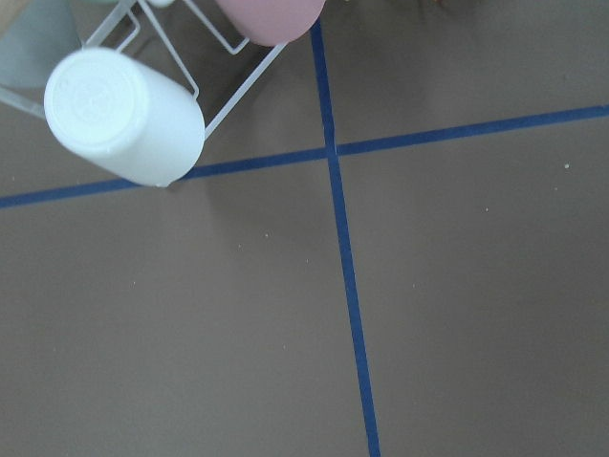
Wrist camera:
The range from the camera to point (x=368, y=123) is 38.8 centimetres.
The distance of point (x=306, y=14) from point (x=240, y=339) is about 27.0 centimetres.
Point (x=195, y=363) and point (x=306, y=14) differ in depth, and the closer of them is point (x=306, y=14).
The vector from point (x=368, y=123) to point (x=514, y=353) has a length of 23.7 centimetres.
The camera depth at point (x=514, y=353) is 38.6 centimetres.
